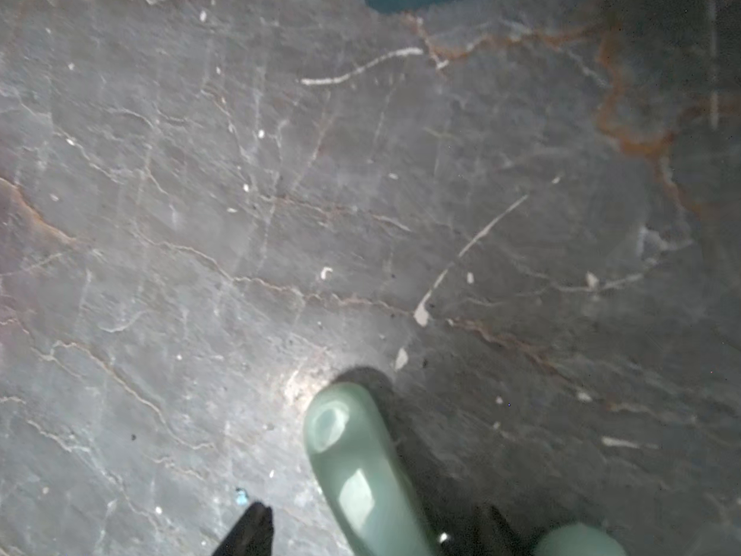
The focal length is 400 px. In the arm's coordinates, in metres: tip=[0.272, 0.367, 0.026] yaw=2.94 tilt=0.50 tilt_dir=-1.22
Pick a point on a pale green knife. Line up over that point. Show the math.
Pale green knife: pixel (351, 461)
Going straight down, the gripper lands at: (383, 510)
Offset right in the image ~ -0.008 m
Offset up in the image ~ 0.011 m
Image right, in the arm's axes = (cos(yaw), sin(yaw)) = (cos(2.94), sin(2.94)) = (-0.980, 0.200)
Image up, in the arm's axes = (-sin(yaw), cos(yaw)) = (-0.200, -0.980)
Move = offset right * image right + offset up * image up = -0.008 * (-0.980, 0.200) + 0.011 * (-0.200, -0.980) = (0.006, -0.012) m
Goal = tip + move = (0.272, 0.367) + (0.006, -0.012) = (0.278, 0.355) m
Length of the move = sqrt(0.006**2 + (-0.012)**2) = 0.013 m
Lined up before moving (within 0.02 m)? 0.013 < 0.02, so yes
